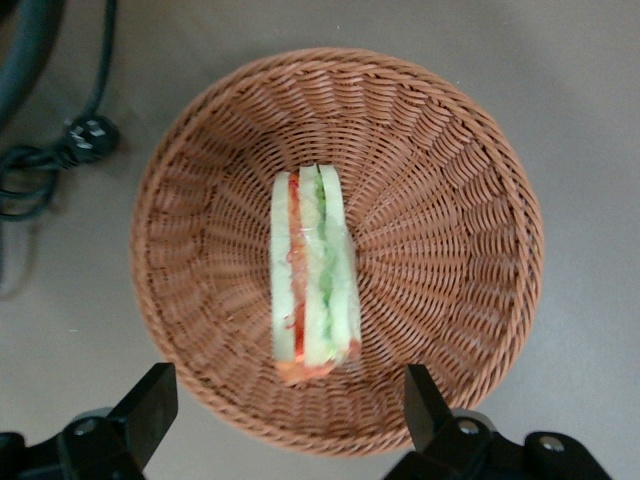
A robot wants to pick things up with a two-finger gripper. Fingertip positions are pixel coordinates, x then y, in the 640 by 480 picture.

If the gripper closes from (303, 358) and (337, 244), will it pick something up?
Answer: No

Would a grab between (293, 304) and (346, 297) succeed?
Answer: No

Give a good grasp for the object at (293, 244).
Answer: [[263, 271], [371, 262]]

